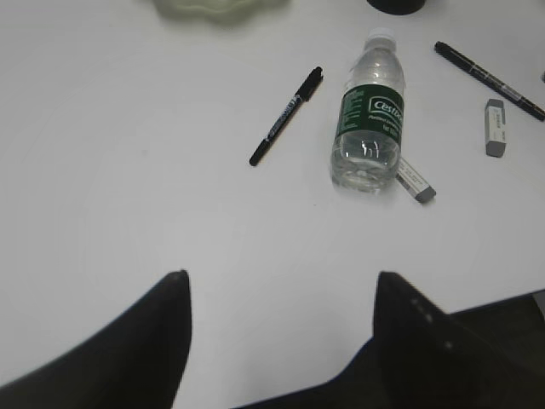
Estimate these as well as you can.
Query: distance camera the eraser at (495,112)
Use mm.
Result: 430mm
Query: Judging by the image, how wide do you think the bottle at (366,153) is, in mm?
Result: 55mm
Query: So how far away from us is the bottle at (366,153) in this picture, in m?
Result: 0.355m
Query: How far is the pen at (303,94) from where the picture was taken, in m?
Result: 0.439m
